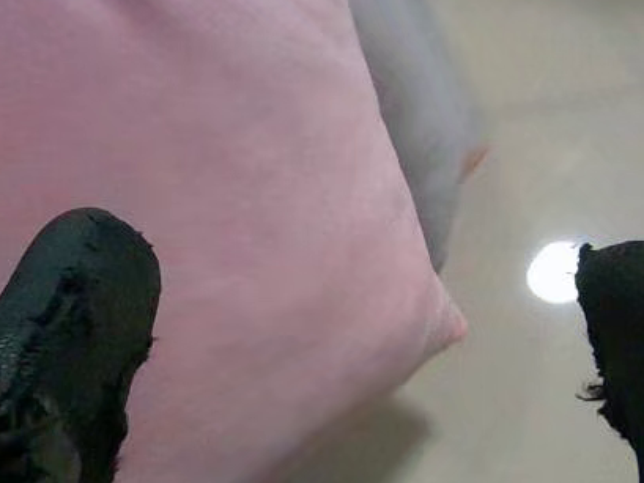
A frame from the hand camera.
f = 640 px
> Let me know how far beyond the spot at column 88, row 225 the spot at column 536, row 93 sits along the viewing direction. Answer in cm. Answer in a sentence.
The range offset of the spot at column 536, row 93 beyond the spot at column 88, row 225 is 76.0 centimetres.
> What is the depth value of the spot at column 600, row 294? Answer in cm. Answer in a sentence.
The spot at column 600, row 294 appears at a camera distance of 9.4 centimetres.
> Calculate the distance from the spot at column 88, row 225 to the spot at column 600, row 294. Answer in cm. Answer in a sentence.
A straight line from the spot at column 88, row 225 to the spot at column 600, row 294 would be 7.3 centimetres long.
